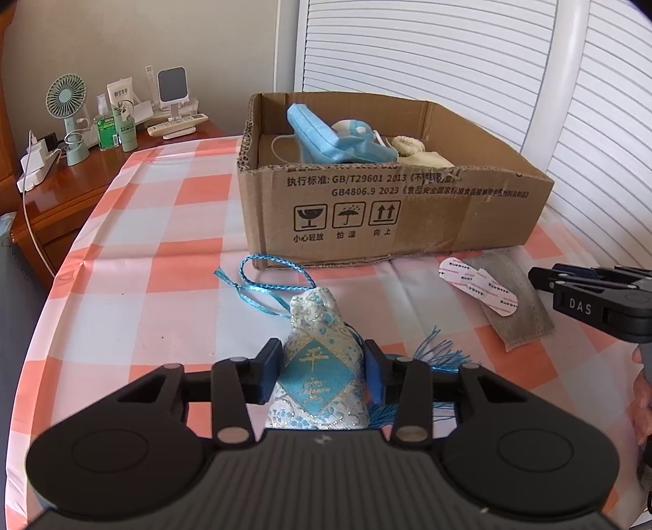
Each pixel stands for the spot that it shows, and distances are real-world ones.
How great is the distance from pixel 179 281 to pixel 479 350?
21.1 cm

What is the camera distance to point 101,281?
19.0 centimetres

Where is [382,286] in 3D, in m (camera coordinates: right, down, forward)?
(0.042, 0.009, 0.210)

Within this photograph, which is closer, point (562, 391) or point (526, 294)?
point (562, 391)

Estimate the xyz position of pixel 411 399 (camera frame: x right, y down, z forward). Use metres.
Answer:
(0.024, 0.033, 0.074)

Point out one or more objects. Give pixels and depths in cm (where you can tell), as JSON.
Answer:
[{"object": "blue-and-white embroidered sachet", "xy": [320, 367], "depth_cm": 12.3}, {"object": "blue cord", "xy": [265, 281]}, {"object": "grey pouch", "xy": [531, 314], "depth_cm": 18.4}, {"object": "wooden nightstand", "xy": [69, 191], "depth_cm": 39.4}, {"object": "open cardboard box", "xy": [387, 212], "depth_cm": 19.2}]

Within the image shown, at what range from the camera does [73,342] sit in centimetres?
15.2

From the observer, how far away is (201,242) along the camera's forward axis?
9.08 inches

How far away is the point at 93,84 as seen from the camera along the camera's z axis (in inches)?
20.41

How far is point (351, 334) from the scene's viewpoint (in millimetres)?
143

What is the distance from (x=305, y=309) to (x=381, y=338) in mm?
59

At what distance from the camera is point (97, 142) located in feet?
1.748

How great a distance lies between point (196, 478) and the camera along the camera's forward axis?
4.5 cm

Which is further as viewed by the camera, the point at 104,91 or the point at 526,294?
the point at 104,91

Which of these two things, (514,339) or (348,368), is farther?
(514,339)

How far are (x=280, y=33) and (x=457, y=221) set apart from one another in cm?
90.3

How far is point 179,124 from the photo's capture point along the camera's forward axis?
21.34 inches

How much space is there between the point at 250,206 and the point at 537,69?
0.497m
